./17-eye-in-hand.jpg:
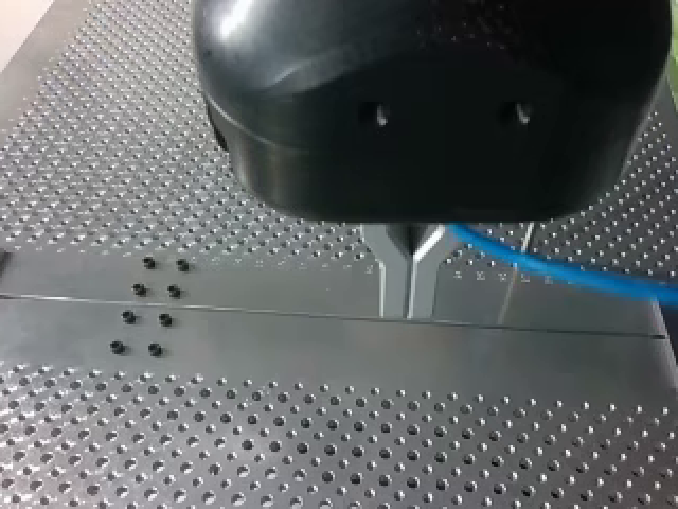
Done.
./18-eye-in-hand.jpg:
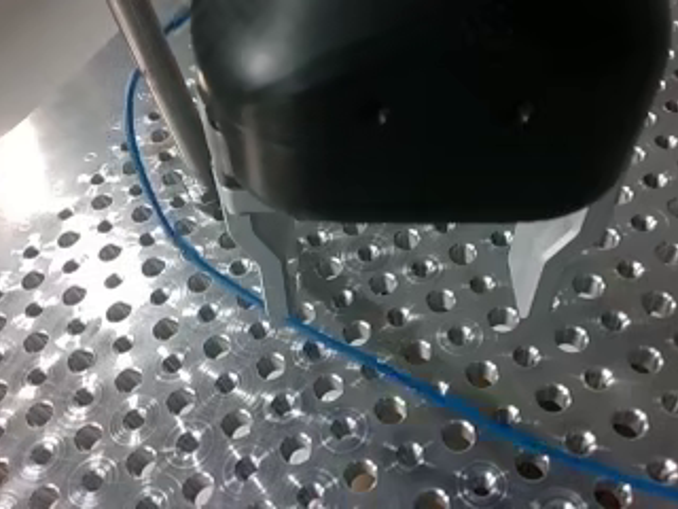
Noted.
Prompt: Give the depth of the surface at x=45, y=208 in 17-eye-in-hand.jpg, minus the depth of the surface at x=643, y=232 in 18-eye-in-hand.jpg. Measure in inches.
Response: 16.8 inches

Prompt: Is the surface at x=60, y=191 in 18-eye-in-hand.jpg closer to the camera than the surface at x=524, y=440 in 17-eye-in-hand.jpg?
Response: yes

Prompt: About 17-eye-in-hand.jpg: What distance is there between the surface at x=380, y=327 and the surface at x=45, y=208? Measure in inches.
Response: around 13.7 inches

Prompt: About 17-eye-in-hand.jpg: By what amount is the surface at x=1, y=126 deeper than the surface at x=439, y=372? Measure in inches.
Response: around 8.2 inches

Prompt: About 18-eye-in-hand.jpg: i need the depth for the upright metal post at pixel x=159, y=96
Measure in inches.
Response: around 8.3 inches

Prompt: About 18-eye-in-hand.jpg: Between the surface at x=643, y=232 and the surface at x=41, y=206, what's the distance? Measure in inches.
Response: around 8.8 inches

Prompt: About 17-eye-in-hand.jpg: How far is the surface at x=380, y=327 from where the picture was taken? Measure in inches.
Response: around 21.1 inches

